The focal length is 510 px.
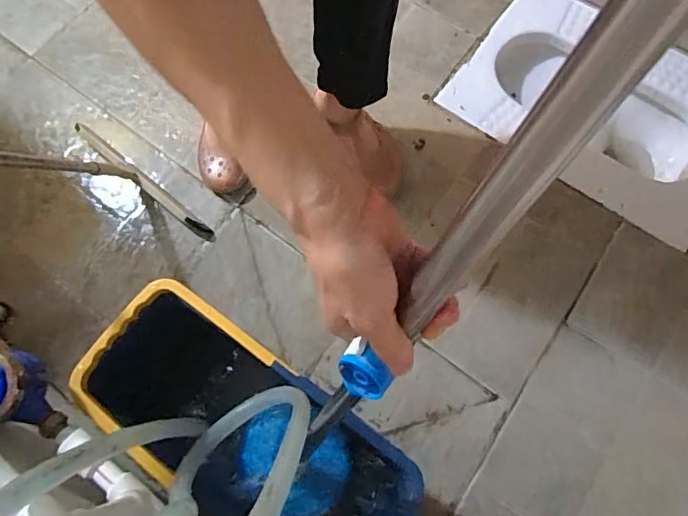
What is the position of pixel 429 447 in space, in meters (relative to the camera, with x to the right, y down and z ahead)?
(0.135, 0.296, 0.850)

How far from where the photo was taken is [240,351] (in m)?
0.807

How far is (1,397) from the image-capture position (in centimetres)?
56.3

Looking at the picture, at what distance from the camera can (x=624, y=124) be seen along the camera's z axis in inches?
42.50

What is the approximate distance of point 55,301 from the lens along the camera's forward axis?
2.923 ft

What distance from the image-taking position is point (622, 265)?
0.914 metres

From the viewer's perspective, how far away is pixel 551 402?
0.846m

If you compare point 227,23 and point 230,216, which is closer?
point 227,23

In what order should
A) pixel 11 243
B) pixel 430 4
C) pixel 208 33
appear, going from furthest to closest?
pixel 430 4 → pixel 11 243 → pixel 208 33

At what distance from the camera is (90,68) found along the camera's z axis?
1.042 meters

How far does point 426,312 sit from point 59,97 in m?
1.033

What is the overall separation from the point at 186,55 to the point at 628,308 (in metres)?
0.867

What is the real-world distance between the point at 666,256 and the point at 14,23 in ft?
4.642

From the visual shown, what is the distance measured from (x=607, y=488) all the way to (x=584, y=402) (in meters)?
0.122

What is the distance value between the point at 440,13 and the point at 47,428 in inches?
39.49

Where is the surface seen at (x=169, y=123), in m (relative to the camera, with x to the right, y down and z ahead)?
(-0.351, -0.273, 0.998)

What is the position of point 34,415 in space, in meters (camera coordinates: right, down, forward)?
(-0.373, 0.185, 0.628)

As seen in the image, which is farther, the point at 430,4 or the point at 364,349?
the point at 430,4

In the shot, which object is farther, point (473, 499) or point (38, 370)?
point (473, 499)

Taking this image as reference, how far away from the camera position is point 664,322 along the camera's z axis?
2.915ft

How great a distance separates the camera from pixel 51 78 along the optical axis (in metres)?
1.040

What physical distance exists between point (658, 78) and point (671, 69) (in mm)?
28

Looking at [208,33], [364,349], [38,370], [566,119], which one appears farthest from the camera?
[38,370]
